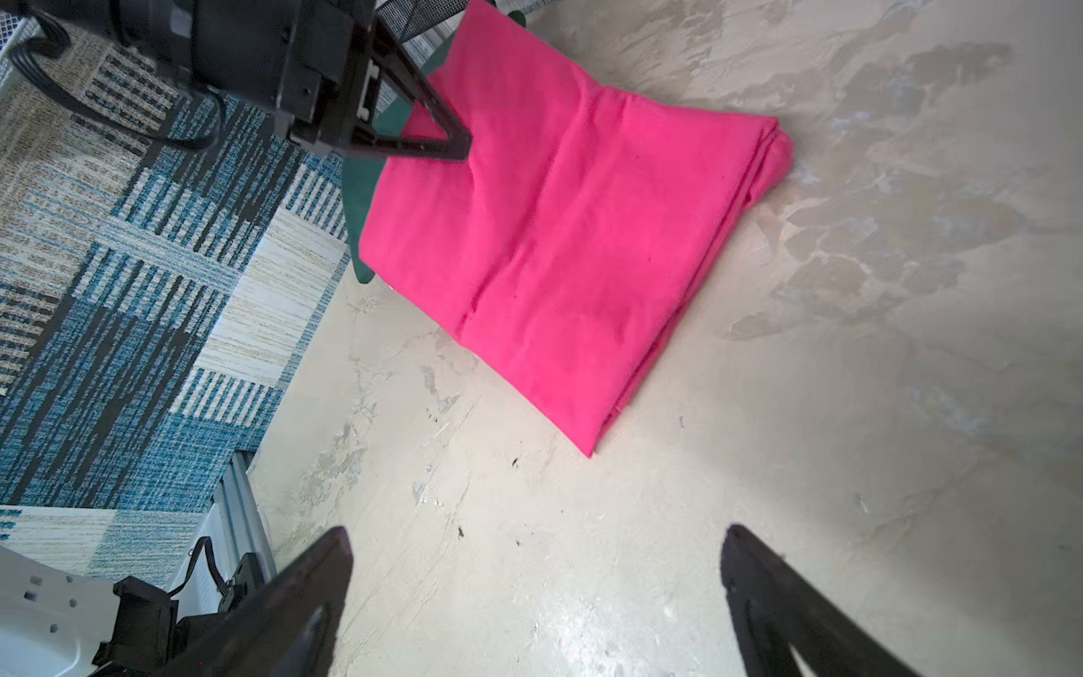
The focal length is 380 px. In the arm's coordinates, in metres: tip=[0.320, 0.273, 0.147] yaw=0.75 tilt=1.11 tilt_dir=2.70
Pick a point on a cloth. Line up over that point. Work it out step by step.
Cloth: pixel (550, 245)
Spot straight below the gripper: (687, 556)
Error right in the picture ≈ -0.047 m
Error up in the picture ≈ 0.182 m
Picture right, in the arm's axes = (cos(yaw), sin(yaw)) = (cos(0.75), sin(0.75)) = (0.732, 0.682)
Picture up, in the arm's axes = (-sin(yaw), cos(yaw)) = (-0.682, 0.732)
Move = error right × picture right + error up × picture up = -0.047 × (0.732, 0.682) + 0.182 × (-0.682, 0.732) = (-0.159, 0.101) m
Goal = tip + move = (0.320, 0.273) + (-0.159, 0.101) = (0.161, 0.374) m
Distance to move = √((-0.159)² + 0.101²) = 0.188 m
Lined up to begin with (within 0.02 m)? 0.188 ≥ 0.02, so no
